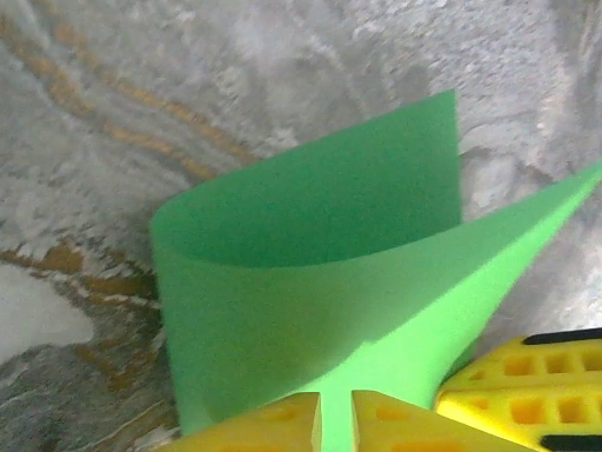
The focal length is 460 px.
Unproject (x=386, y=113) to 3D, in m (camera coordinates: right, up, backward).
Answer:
(0.020, 0.027, -0.110)

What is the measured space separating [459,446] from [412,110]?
0.258 ft

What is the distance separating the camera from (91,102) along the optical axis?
0.072 metres

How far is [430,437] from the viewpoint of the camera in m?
0.069

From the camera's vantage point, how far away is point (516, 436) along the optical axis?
0.124 m

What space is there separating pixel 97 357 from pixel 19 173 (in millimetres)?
33

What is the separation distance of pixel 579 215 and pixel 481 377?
0.094 meters

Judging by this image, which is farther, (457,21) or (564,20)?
(564,20)

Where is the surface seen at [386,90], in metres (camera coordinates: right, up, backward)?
(0.020, 0.032, -0.109)

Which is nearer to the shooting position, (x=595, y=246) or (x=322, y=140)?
(x=322, y=140)

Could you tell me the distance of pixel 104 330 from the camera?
0.081 m

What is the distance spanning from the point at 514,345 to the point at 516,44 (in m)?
0.100

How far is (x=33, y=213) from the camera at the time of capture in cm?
7.1

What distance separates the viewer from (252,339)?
97mm

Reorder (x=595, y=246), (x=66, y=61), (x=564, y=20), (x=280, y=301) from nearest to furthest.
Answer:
1. (x=66, y=61)
2. (x=280, y=301)
3. (x=564, y=20)
4. (x=595, y=246)

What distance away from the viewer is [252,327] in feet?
0.315

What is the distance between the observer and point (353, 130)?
0.105 m
